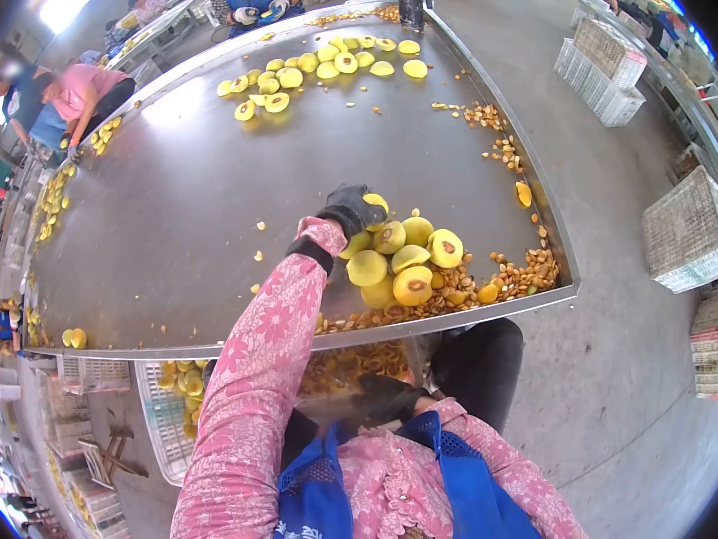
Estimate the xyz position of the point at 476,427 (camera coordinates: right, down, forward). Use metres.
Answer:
(0.176, 0.232, 0.333)

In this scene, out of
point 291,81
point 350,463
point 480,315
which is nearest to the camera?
point 350,463

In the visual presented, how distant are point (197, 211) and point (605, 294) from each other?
1.342 meters

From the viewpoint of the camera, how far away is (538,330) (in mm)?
741

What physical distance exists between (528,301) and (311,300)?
320 mm

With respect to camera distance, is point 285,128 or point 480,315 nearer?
point 480,315

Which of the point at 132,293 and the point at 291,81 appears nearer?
the point at 132,293

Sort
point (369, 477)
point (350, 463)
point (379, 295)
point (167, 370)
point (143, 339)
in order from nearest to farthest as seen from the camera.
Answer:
point (369, 477) → point (350, 463) → point (379, 295) → point (143, 339) → point (167, 370)

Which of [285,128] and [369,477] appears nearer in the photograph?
[369,477]

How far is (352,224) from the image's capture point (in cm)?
36.9

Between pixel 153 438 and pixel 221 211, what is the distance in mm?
729

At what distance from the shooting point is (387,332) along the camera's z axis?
1.290ft

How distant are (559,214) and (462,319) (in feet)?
0.888

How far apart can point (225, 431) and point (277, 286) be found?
0.166m

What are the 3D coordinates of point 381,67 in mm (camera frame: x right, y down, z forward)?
(63, -528, 576)

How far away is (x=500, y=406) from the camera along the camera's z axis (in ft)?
1.163

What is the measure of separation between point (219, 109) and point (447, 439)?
3.040ft

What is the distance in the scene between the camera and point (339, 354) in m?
0.733

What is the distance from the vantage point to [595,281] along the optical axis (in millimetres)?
740

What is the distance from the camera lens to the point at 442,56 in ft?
1.867

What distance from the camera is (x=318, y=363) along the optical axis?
75.0 centimetres

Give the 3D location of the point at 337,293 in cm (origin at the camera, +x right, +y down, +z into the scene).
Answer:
(-3.7, 4.3, 48.4)

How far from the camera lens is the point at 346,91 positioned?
1.901ft
